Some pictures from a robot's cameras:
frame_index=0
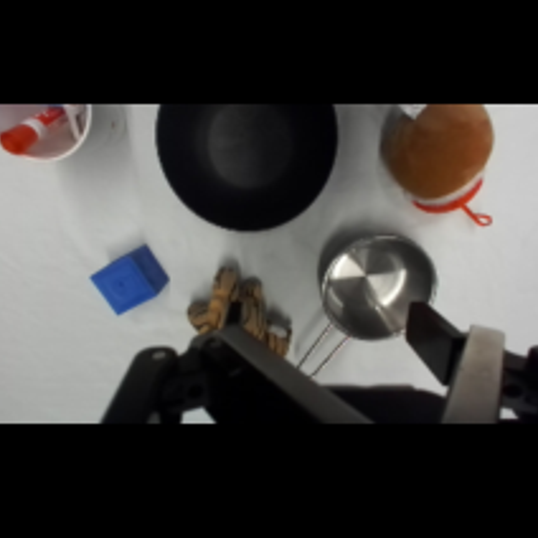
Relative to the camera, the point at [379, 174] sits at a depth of 14.6 inches.
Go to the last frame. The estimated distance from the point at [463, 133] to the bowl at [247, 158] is 8.4 inches.
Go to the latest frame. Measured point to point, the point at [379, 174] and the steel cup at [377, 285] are 5.6 inches apart.
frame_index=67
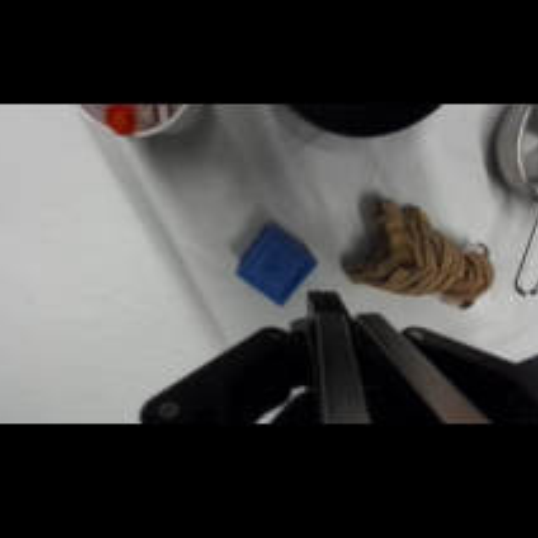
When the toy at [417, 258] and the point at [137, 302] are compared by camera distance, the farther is the point at [137, 302].
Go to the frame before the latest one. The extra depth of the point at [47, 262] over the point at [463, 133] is 4.5 inches.
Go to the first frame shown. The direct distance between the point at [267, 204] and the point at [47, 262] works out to 11.5 inches.
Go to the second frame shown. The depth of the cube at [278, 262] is 11.1 inches.
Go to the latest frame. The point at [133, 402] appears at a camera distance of 14.8 inches.
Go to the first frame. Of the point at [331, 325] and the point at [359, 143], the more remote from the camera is the point at [331, 325].
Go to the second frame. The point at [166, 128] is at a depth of 8.3 inches.
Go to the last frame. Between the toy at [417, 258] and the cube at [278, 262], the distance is 4.7 inches.
